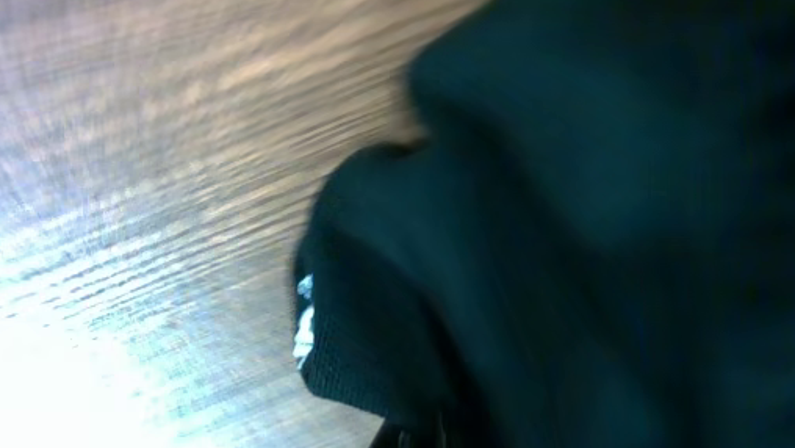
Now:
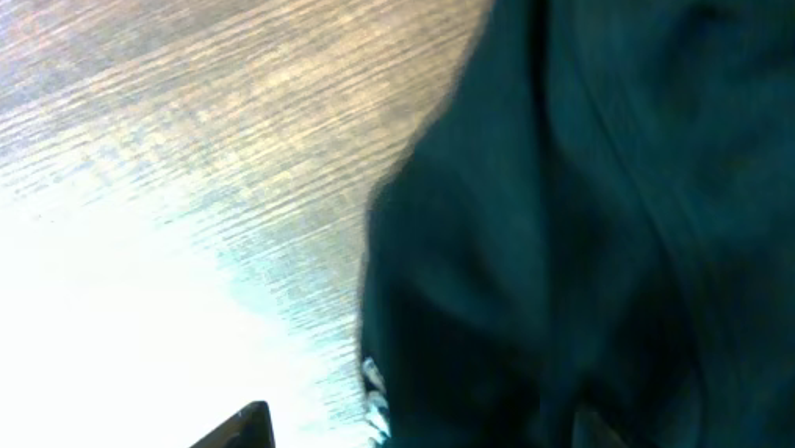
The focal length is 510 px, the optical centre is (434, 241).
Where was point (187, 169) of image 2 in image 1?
[130, 179]
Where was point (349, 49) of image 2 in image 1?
[344, 41]
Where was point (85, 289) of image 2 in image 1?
out of view
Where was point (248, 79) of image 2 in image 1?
[211, 67]
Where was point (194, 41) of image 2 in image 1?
[134, 12]
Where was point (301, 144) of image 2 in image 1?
[285, 154]
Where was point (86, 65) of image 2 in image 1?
out of view
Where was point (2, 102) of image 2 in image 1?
out of view
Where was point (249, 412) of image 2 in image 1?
on the gripper
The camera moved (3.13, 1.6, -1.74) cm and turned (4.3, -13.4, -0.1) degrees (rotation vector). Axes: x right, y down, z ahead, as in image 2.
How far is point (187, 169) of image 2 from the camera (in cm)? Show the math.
Match in image 1: (130, 179)
Lens distortion: small
Without the rotation = (130, 179) rotated by (-4.3, 13.4, 0.1) degrees = (276, 222)
Shift in x = 276 - 187 = 89 px
Pixels from centre = 276 - 434 = -158 px
Depth = (focal length · move right - pixels from centre · move ahead) / shift = (510 · 3.13 - (-158) · (-1.74)) / 89 = (1596.3 - 274.92) / 89 = 1321.38 / 89 = 14.8 cm
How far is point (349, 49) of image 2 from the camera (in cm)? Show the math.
Match in image 1: (344, 41)
Lens distortion: small
Without the rotation = (344, 41) rotated by (-4.3, 13.4, 0.1) degrees = (465, 86)
Shift in x = 465 - 349 = 116 px
Pixels from centre = 465 - 434 = 31 px
Depth = (focal length · move right - pixels from centre · move ahead) / shift = (510 · 3.13 - 31 · (-1.74)) / 116 = (1596.3 - (-53.94)) / 116 = 1650.24 / 116 = 14.2 cm
